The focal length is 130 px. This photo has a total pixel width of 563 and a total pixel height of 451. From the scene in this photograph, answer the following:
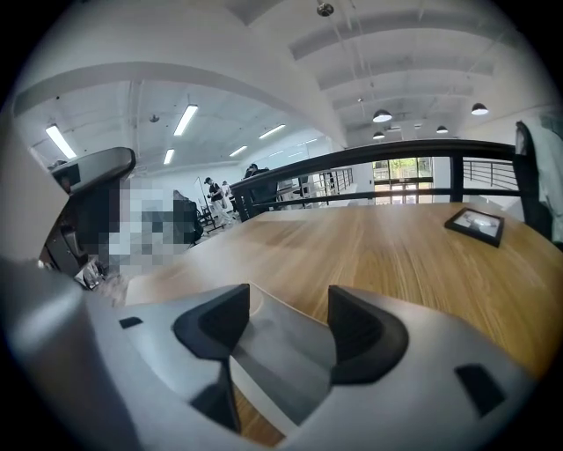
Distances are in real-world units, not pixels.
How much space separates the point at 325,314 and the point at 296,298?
0.052 metres

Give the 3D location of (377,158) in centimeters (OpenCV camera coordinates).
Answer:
(44.7, -30.5, 52.3)

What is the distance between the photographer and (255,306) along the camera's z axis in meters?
0.177

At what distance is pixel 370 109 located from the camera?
3535 millimetres

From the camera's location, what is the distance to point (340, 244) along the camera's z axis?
303 mm

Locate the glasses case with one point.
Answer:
(282, 360)

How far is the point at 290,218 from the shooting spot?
0.631 metres

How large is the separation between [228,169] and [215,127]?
7.765 ft

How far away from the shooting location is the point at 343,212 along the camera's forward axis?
20.79 inches

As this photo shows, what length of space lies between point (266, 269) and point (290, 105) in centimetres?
249.0

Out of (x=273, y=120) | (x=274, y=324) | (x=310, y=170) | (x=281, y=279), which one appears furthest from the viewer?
(x=273, y=120)

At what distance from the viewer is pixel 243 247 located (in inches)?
16.18

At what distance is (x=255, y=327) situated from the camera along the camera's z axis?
143mm

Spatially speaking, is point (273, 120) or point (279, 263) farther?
point (273, 120)

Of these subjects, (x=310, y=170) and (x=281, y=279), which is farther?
(x=310, y=170)

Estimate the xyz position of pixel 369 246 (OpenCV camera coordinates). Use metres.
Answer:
(0.188, 0.055, 0.261)

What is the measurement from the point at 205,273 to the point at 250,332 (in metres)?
0.231

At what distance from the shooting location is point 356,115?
407.3 centimetres
